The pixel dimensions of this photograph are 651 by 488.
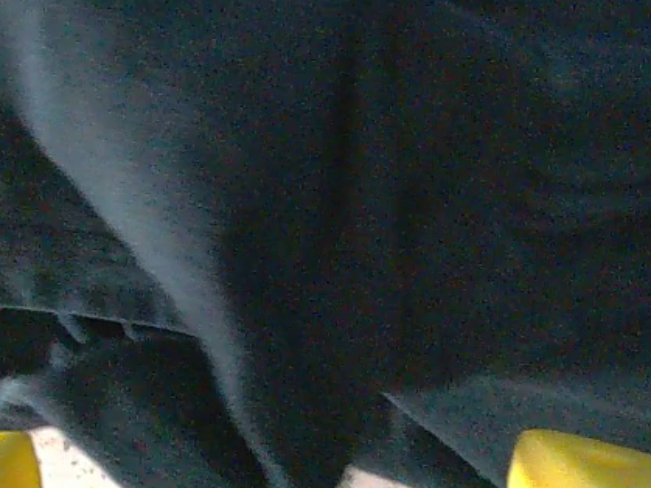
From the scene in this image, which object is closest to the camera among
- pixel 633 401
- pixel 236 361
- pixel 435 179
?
pixel 236 361

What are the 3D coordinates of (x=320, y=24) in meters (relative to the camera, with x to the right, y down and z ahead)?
(-0.001, -0.042, 0.116)

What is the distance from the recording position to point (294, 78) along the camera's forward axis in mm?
111

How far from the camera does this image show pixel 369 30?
4.74 inches

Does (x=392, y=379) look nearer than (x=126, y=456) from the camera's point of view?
No

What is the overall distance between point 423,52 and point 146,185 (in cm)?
6.0

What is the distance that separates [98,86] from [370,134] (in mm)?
54

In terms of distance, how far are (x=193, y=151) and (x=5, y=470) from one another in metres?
0.058

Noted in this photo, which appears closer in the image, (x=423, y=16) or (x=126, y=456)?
(x=126, y=456)

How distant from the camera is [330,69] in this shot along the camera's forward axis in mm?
115

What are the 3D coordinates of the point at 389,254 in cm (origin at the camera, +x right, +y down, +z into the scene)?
(1.2, 0.2, 11.7)

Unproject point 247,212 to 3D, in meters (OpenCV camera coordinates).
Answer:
(-0.013, -0.005, 0.104)

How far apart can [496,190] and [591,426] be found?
0.078m

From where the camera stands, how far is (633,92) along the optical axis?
0.409 feet

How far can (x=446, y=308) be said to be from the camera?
0.126m

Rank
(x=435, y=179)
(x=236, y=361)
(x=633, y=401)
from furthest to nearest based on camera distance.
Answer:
(x=633, y=401), (x=435, y=179), (x=236, y=361)

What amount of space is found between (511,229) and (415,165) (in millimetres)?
25

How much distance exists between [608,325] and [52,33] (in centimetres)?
13.6

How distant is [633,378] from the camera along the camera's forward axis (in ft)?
0.475

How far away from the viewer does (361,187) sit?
0.382 ft

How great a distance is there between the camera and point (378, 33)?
12.1 centimetres

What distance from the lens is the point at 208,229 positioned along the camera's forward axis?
0.103 meters

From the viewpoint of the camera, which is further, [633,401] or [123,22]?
[633,401]
